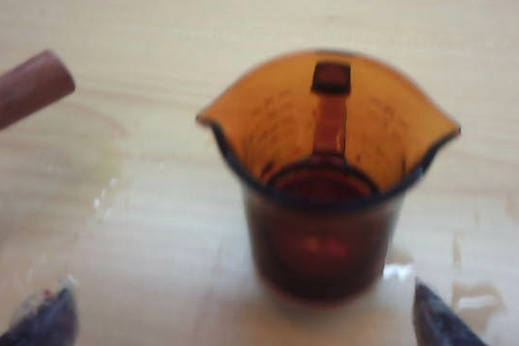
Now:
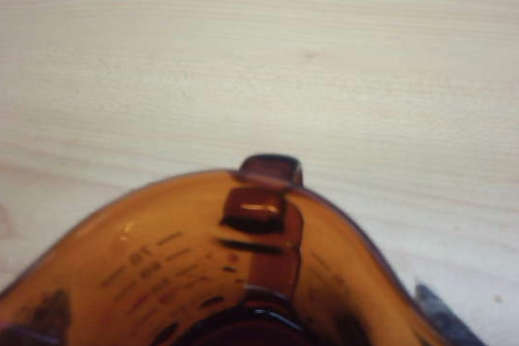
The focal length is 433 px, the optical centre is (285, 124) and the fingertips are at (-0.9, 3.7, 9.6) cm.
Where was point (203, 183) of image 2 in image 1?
[303, 58]
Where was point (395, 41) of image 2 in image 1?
[395, 9]
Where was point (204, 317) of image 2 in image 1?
[289, 161]
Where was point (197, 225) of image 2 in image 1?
[299, 86]
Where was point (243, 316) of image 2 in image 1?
[312, 167]
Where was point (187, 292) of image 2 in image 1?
[284, 138]
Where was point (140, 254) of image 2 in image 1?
[269, 100]
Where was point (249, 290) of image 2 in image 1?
[316, 146]
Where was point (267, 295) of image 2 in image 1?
[327, 151]
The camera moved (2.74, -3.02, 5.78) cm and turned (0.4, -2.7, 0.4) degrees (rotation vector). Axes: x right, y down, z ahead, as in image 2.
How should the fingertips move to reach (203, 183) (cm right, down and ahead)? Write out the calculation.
Match in image 1: (303, 58)
Lens distortion: small
With the camera's turn undone = (303, 58) rotated by (-0.4, 2.7, -0.4) degrees = (323, 61)
Parallax in y = 61 − 183 = -122 px
Pixels from centre = 61 − 124 = -63 px
Depth = (focal length × move down − pixels from centre × move ahead) / parallax = (433 × (-3.02) − (-63) × 5.78) / (-122) = (-1307.66 − (-364.14)) / (-122) = -943.52 / (-122) = 7.7 cm
Right of the camera = (x − centre x) × depth / focal length = (203 − 285) × 7.7 / 433 = -1.5 cm
Down from the camera = (y − centre y) × depth / focal length = (183 − 124) × 7.7 / 433 = 1.0 cm
Offset = (right, down, depth) − fingertips = (-1.5, 1.0, 7.7) − (-0.9, 3.7, 9.6) = (-0.6, -2.7, -1.9) cm
Between the fingers? no
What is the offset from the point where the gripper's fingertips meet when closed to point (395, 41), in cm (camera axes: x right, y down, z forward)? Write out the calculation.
Match in image 1: (395, 9)
Lens distortion: small
With the camera's turn undone = (395, 9) rotated by (-0.4, 2.7, -0.4) degrees = (416, 10)
Parallax in y = 10 − 41 = -31 px
Pixels from centre = 10 − 124 = -114 px
Depth = (focal length × move down − pixels from centre × move ahead) / parallax = (433 × (-3.02) − (-114) × 5.78) / (-31) = (-1307.66 − (-658.92)) / (-31) = -648.74 / (-31) = 20.9 cm
Right of the camera = (x − centre x) × depth / focal length = (395 − 285) × 20.9 / 433 = 5.3 cm
Down from the camera = (y − centre y) × depth / focal length = (41 − 124) × 20.9 / 433 = -4.0 cm
Offset = (right, down, depth) − fingertips = (5.3, -4.0, 20.9) − (-0.9, 3.7, 9.6) = (6.2, -7.7, 11.3) cm
Between the fingers? no
